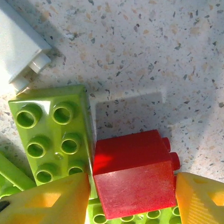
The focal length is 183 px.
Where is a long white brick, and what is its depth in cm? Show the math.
Position in the image: (8, 47)
Opposite edges: (15, 11), (15, 92)
Size in pixels = 92 − 11 = 81 px
True size ≈ 3.6 cm
Distance from the camera = focal length × true size / size in pixels = 183 × 3.6 / 81 = 8.1 cm
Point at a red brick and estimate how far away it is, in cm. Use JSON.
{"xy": [131, 158], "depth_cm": 9.2}
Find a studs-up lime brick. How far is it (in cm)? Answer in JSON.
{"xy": [49, 135], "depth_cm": 8.9}
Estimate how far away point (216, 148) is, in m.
0.125
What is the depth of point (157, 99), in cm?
10.7
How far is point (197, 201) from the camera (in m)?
0.066
